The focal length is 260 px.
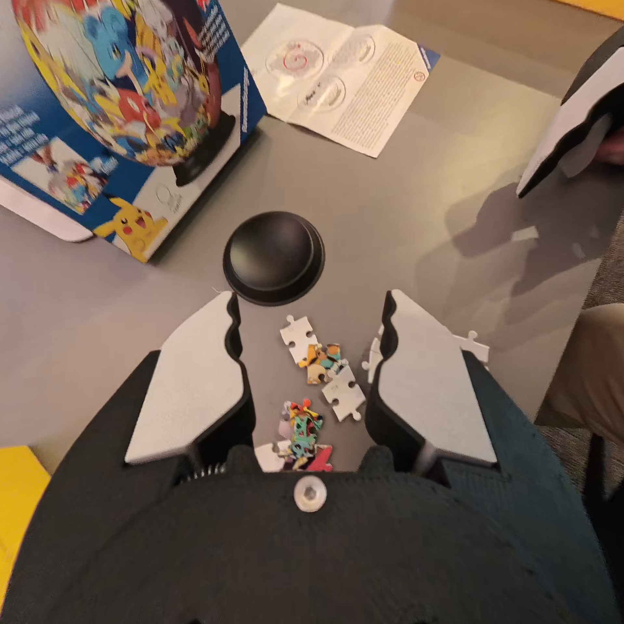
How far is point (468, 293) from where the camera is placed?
0.213 m

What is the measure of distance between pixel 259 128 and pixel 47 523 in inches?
12.69

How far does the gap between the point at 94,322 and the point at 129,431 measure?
8.93 inches

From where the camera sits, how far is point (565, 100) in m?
0.184

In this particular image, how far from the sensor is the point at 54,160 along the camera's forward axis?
0.161 m

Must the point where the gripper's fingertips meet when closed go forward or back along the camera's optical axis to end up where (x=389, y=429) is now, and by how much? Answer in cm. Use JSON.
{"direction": "back", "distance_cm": 7.5}

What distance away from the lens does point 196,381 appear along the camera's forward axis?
0.251ft

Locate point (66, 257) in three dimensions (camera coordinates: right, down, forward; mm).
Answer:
(-236, -52, 252)

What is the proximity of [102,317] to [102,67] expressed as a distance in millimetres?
181

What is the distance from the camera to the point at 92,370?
0.222m

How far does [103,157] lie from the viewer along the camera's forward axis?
179 millimetres

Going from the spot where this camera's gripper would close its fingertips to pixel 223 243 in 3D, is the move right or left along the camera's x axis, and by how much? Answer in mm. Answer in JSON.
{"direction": "left", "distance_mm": 82}

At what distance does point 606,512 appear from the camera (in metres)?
0.277

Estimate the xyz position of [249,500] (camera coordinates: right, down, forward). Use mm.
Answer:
(-12, 35, 48)

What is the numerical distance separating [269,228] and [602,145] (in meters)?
0.280

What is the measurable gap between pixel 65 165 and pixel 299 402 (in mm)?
222

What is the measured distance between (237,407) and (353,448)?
0.151 m

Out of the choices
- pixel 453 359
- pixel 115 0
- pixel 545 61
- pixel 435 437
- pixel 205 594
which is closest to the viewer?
pixel 205 594

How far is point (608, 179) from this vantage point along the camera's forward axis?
22.8cm

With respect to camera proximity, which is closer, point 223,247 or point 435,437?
point 435,437

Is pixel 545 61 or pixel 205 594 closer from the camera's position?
pixel 205 594

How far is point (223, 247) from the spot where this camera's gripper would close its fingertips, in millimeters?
138

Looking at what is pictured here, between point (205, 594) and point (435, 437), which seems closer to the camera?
point (205, 594)

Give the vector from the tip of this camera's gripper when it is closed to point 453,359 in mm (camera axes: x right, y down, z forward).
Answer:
(45, 26, -59)

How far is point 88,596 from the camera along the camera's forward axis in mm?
38

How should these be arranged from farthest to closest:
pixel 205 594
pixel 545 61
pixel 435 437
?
1. pixel 545 61
2. pixel 435 437
3. pixel 205 594

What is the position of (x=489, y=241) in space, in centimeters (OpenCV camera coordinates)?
(15.1, -6.0, 22.3)
